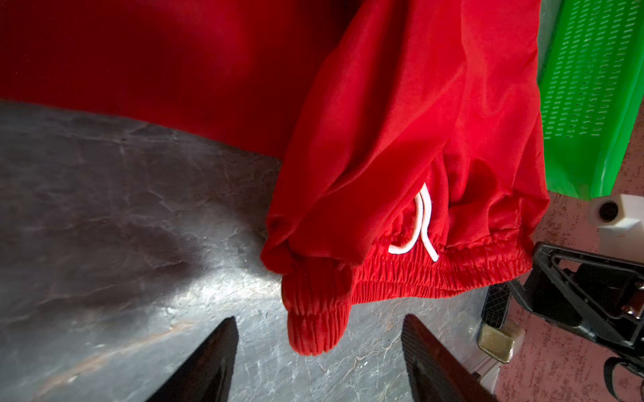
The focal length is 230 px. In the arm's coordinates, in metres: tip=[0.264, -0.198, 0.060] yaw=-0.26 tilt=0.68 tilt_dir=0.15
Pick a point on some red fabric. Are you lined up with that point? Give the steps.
Red fabric: at (390, 98)
Going straight down, the gripper lands at: (305, 317)
Gap right in the image ≈ 0.033 m
Gap up in the image ≈ 0.087 m
Image right, in the arm's axes = (cos(yaw), sin(yaw)) = (cos(-0.26), sin(-0.26)) = (0.966, -0.257)
Image up, in the arm's axes = (-sin(yaw), cos(yaw)) = (0.257, 0.966)
Move = gap right × image right + gap up × image up = 0.033 × (0.966, -0.257) + 0.087 × (0.257, 0.966) = (0.054, 0.076) m
Target = tip + move = (0.264, -0.198) + (0.054, 0.076) = (0.318, -0.122) m
Distance to move = √(0.054² + 0.076²) = 0.093 m
Lined up (within 0.02 m)? 0.093 ≥ 0.02, so no
